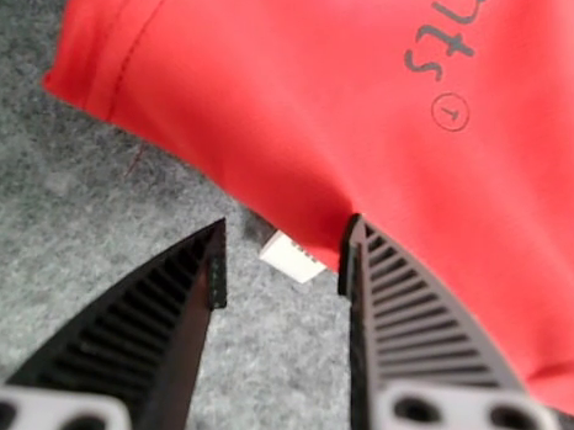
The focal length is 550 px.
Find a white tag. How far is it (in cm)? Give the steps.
Position in the image: (293, 259)
Edges: (267, 242), (312, 278)
Span in pixels = √((312 - 267)² + (278 - 242)²) = 58 px
Physical span ≈ 1.6 cm
Distance from the camera = focal length · physical span / span in pixels = 550 · 1.6 / 58 = 15.2 cm
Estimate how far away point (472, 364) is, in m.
0.083
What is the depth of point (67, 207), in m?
0.143
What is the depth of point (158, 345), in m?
0.092
